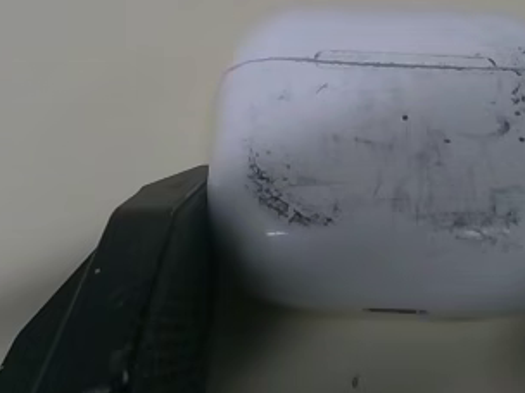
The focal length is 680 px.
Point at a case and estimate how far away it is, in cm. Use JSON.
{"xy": [401, 166], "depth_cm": 8.3}
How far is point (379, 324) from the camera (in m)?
0.095
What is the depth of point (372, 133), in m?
0.083
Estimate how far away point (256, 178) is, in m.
0.083
